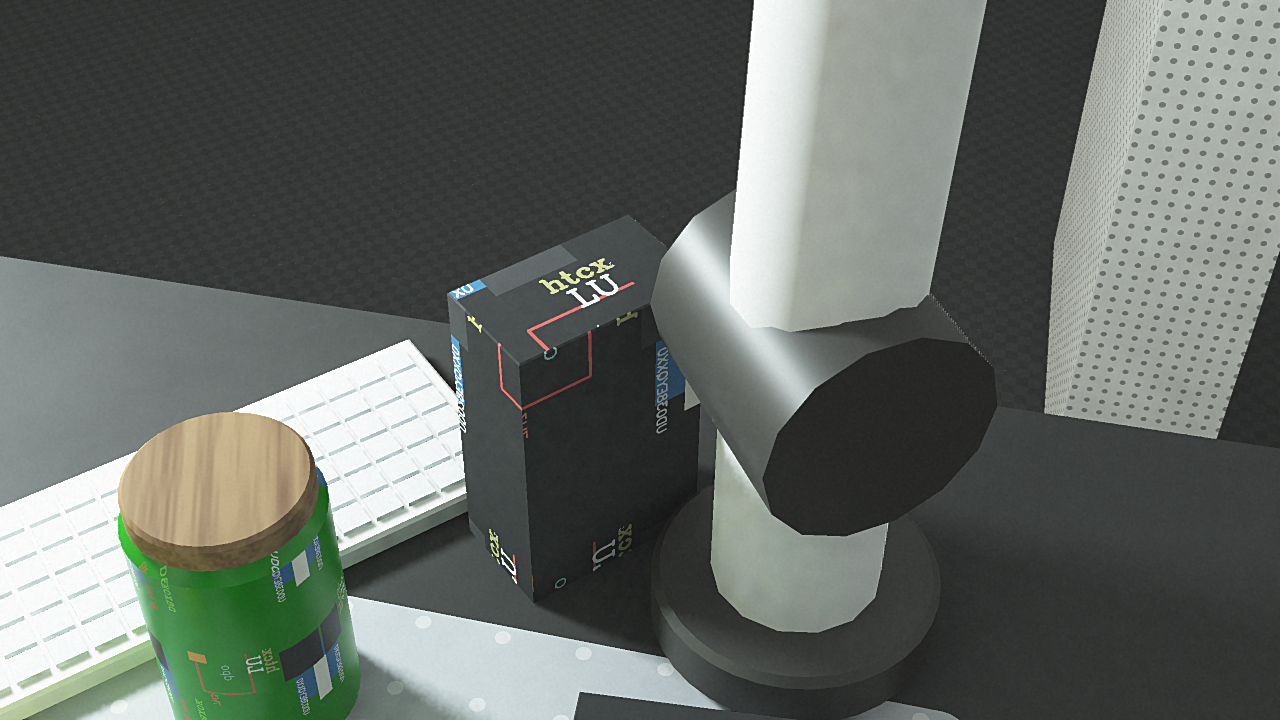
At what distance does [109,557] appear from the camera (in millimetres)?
843

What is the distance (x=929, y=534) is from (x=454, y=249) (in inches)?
67.68

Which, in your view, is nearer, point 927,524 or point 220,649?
point 220,649

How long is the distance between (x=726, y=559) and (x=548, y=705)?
112 millimetres

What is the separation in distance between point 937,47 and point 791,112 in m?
0.058

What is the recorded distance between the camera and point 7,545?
0.849m

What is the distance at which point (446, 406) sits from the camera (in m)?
0.926

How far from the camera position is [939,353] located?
659mm

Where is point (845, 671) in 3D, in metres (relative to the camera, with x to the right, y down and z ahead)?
(0.095, 0.145, 0.769)

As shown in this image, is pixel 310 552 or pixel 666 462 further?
pixel 666 462

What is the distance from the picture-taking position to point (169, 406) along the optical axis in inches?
37.38

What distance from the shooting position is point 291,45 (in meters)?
2.951

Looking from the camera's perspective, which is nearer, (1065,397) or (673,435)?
(673,435)

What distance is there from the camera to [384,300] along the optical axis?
7.979 feet

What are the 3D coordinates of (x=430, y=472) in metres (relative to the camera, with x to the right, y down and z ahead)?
(-0.112, 0.060, 0.888)

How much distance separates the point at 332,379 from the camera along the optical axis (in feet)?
3.090

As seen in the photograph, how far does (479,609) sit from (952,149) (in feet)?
1.169
